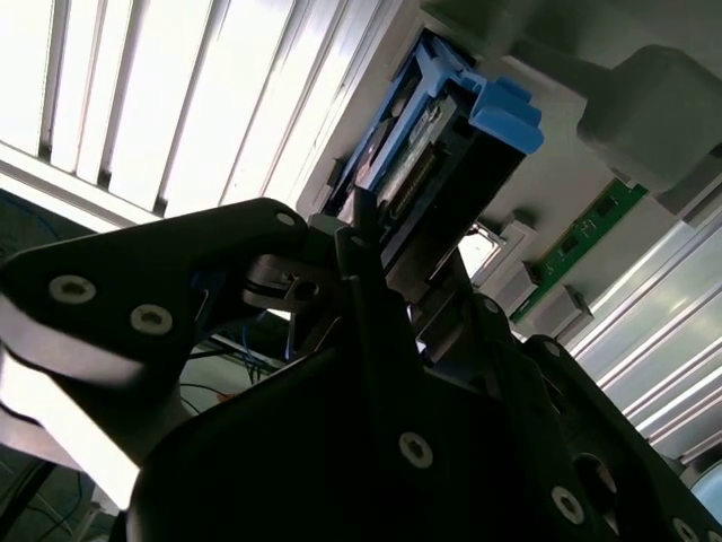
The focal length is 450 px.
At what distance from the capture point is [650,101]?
11.3 cm

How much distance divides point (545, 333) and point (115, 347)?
0.291 meters

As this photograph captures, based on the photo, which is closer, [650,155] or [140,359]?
[140,359]

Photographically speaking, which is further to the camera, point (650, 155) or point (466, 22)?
point (466, 22)

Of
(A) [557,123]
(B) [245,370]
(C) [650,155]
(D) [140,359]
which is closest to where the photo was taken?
(D) [140,359]

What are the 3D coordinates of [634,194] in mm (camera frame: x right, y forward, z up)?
(152, 246, 41)

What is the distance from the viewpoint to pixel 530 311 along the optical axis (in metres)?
0.285

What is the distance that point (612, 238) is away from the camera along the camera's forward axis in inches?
11.00

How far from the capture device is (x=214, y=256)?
0.090m

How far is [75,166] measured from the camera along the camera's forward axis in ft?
0.979

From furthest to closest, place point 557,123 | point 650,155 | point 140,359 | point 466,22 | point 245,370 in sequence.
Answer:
point 245,370 > point 557,123 > point 466,22 > point 650,155 > point 140,359

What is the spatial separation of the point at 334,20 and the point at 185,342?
22.2 cm

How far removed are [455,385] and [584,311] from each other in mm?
238

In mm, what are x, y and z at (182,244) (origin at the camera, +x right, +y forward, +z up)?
(-35, 88, 5)

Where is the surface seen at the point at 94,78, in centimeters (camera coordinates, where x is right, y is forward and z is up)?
(-16.0, 26.6, 11.4)

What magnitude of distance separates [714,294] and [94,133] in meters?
0.426

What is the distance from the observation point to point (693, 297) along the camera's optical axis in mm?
305

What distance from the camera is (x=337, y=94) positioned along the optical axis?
257 millimetres

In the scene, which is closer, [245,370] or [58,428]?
[58,428]

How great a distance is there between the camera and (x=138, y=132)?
28.2 centimetres

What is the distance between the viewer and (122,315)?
6.8cm

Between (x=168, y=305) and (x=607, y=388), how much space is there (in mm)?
377

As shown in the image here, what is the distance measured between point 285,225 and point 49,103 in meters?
0.262
